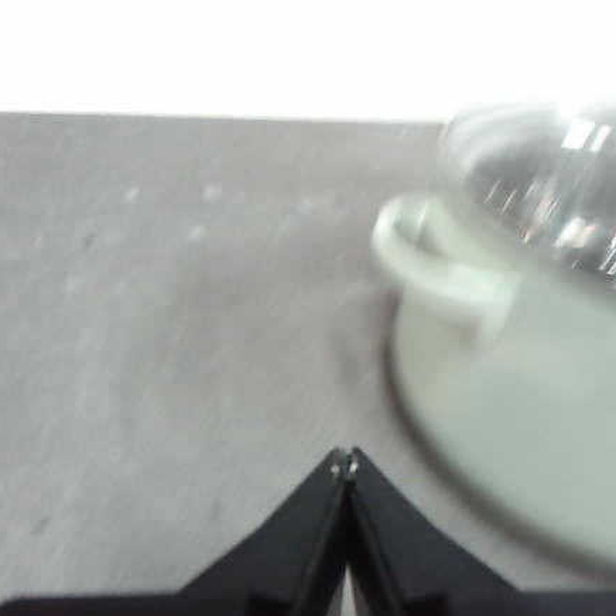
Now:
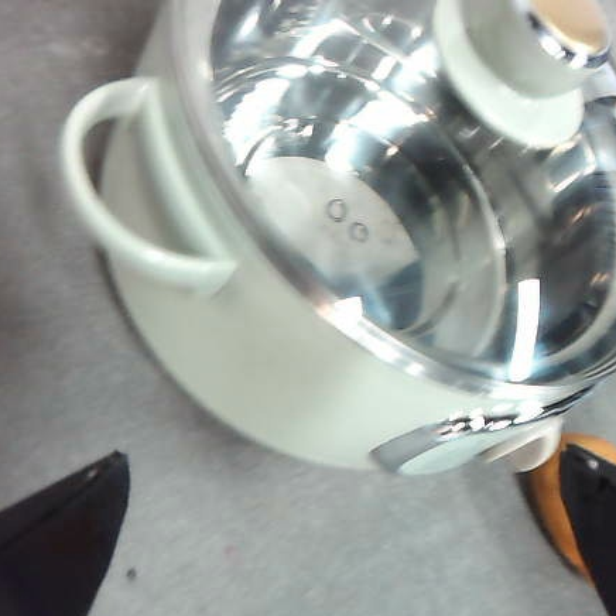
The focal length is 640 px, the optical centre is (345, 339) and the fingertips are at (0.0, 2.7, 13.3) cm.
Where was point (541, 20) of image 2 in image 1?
out of view
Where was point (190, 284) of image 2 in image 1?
[473, 313]
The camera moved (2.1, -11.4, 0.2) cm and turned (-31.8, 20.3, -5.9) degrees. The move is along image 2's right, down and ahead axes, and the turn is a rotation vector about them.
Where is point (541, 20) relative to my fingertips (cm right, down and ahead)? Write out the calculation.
Match in image 1: out of view, so can't triangulate
Depth by eye ≈ 20.5 cm
Right of the camera = (x − centre x) × depth / focal length = (541 − 345) × 20.5 / 640 = 6.3 cm
Down from the camera = (y − centre y) × depth / focal length = (20 − 339) × 20.5 / 640 = -10.2 cm
Offset = (right, down, depth) − fingertips = (6.3, -10.2, 20.5) − (0.0, 2.7, 13.3) = (6.3, -12.9, 7.2) cm
Is that point where the fingertips would close? no
